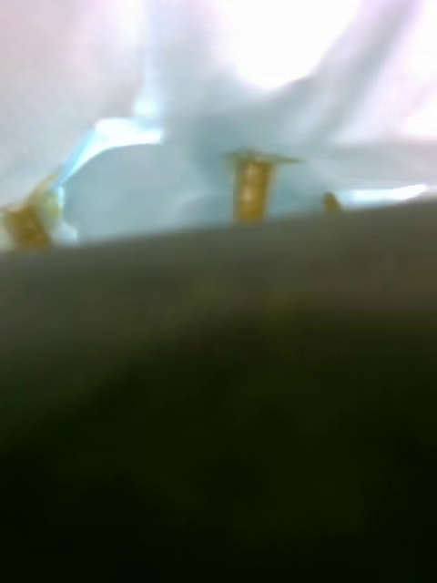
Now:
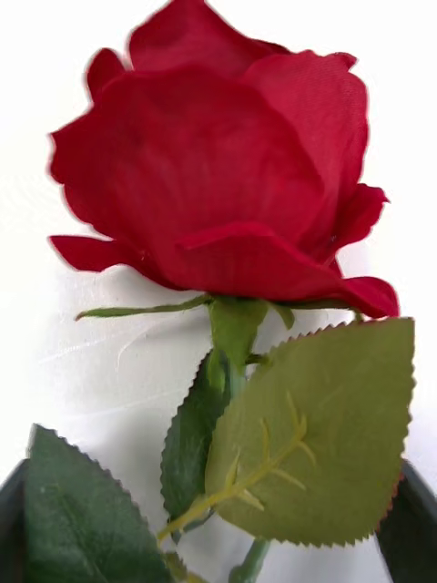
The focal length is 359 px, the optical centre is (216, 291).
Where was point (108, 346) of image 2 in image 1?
out of view
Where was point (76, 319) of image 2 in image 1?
out of view
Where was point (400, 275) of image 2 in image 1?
out of view
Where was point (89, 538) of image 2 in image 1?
out of view
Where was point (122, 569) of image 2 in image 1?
out of view
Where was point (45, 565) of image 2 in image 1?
out of view
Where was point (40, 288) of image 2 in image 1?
out of view
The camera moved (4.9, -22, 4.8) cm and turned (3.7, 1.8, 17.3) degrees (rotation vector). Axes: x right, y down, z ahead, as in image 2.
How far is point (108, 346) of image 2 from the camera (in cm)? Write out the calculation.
Same point in image 1: out of view, so can't triangulate
Depth ≈ 12.1 cm
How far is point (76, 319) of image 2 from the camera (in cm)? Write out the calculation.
Same point in image 1: out of view, so can't triangulate
Depth ≈ 12.2 cm
